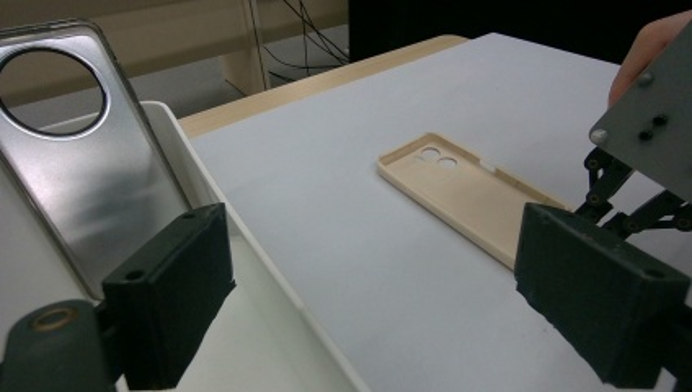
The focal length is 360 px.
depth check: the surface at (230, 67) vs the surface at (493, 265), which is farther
The surface at (230, 67).

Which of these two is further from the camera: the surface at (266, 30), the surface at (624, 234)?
The surface at (266, 30).

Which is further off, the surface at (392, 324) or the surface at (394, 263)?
The surface at (394, 263).

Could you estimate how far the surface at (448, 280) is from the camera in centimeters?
Roughly 23.8 cm.

